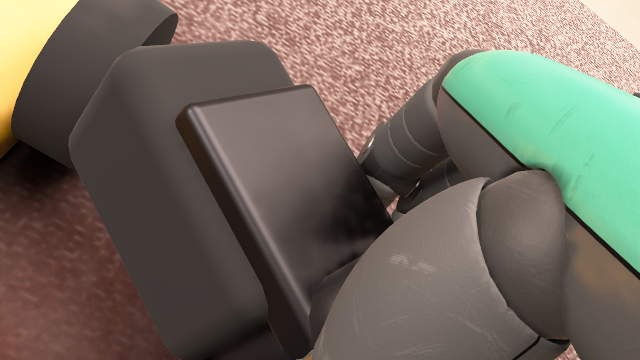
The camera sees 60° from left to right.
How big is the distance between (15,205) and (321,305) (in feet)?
0.553

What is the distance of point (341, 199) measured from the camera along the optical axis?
18.3cm

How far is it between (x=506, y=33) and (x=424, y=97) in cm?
49.2

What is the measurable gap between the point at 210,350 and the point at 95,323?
0.084 m

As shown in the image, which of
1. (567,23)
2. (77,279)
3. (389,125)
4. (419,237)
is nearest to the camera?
(419,237)

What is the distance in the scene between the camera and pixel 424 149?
17.8 cm

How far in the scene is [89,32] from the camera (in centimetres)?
21.2

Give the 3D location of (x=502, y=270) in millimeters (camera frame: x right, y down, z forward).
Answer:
(30, 15, 91)

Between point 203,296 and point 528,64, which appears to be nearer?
point 528,64

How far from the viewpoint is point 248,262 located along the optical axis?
0.160m

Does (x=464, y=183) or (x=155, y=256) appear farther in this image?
(x=155, y=256)

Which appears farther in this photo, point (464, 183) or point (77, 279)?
point (77, 279)

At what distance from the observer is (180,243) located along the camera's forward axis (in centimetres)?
16.9

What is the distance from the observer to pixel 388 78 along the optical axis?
0.446 m

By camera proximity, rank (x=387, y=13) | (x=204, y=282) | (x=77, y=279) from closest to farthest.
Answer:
(x=204, y=282), (x=77, y=279), (x=387, y=13)

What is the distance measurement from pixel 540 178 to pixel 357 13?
1.316ft

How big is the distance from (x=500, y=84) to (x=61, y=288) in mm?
203

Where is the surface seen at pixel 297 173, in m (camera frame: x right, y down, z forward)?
(-0.007, -0.002, 0.176)

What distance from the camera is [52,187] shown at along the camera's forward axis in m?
0.259

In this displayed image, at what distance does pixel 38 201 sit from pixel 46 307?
0.165 ft

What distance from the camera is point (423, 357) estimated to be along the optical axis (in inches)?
3.84

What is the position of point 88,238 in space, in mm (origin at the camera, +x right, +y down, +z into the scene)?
(-107, 27, 256)

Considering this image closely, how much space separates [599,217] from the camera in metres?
0.081
